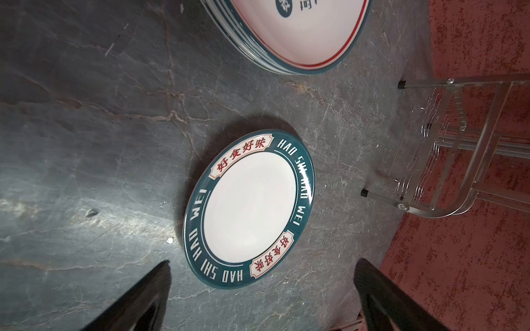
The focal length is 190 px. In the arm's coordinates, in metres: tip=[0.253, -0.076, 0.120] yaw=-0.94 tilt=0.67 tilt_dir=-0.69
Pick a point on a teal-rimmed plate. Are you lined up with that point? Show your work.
Teal-rimmed plate: at (249, 200)
Where the gripper would land, going straight down: (198, 197)
Offset right in the picture: about 0.059 m
Offset up in the picture: about -0.027 m
Picture right, in the arm's axes = (cos(yaw), sin(yaw)) = (cos(-0.94), sin(-0.94)) = (0.590, -0.808)
Picture up, in the arm's axes = (-sin(yaw), cos(yaw)) = (0.808, 0.590)
Move = offset right * picture right + offset up * picture up = 0.059 * (0.590, -0.808) + (-0.027) * (0.808, 0.590) = (0.013, -0.064) m
Goal = tip + move = (0.253, -0.076) + (0.013, -0.064) = (0.266, -0.140) m
Distance to move = sqrt(0.013^2 + (-0.064)^2) = 0.065 m
Lined up (within 0.02 m)? 0.065 >= 0.02, so no
